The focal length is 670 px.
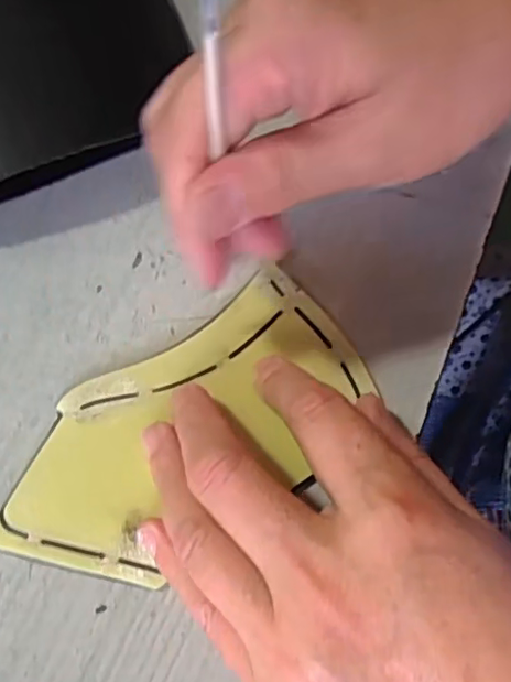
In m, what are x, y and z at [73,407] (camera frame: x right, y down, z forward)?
(-0.066, 0.025, 0.238)

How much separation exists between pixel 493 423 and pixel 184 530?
0.225m

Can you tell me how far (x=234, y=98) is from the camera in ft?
0.639

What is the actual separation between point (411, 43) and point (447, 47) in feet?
0.035

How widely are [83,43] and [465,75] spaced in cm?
15.8

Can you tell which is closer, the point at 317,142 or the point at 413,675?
the point at 413,675

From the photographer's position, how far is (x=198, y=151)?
20.0 centimetres

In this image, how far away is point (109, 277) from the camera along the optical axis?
267 millimetres

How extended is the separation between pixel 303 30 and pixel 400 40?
0.026 meters

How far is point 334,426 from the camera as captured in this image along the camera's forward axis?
0.192 m

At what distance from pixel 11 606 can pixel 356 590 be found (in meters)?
0.119

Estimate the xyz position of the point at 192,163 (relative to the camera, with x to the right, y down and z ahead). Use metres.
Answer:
(-0.018, -0.049, 0.200)

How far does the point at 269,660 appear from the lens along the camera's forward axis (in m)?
0.169

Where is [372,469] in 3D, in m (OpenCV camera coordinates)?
(0.032, 0.036, 0.180)

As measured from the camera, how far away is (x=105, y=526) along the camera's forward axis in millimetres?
220

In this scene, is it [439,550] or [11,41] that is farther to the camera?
[11,41]

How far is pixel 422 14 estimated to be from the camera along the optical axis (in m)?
0.194

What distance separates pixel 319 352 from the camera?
9.86 inches

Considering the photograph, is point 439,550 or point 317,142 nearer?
point 439,550

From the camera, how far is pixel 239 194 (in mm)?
203

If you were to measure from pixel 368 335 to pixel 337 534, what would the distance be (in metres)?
0.105

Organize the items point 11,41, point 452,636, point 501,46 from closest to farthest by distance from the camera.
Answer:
point 452,636 < point 501,46 < point 11,41

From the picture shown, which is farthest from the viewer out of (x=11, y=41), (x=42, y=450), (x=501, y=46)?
(x=11, y=41)
